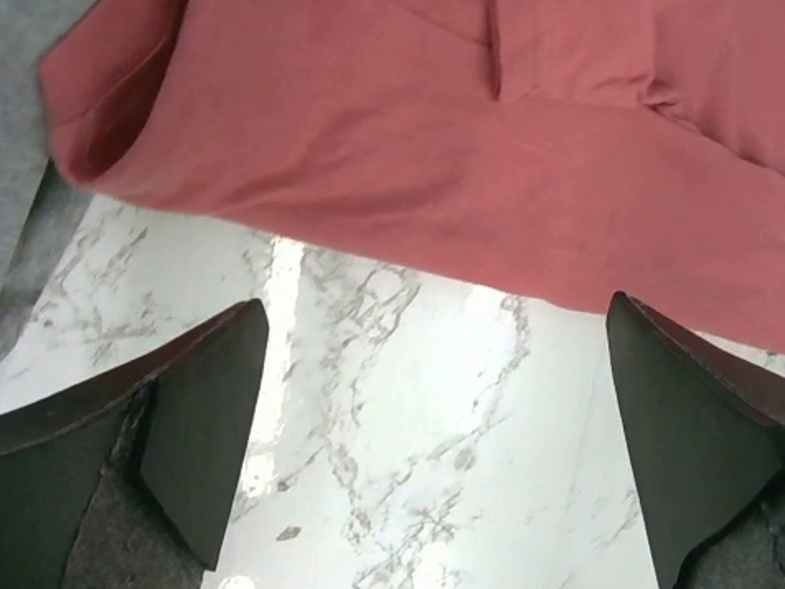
The pink cloth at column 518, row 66 — how far ahead of the fingertips along the approach axis? Round it. Answer: 16 centimeters
does the gripper need to shift left to line up with the pink cloth
(Y/N) Answer: N
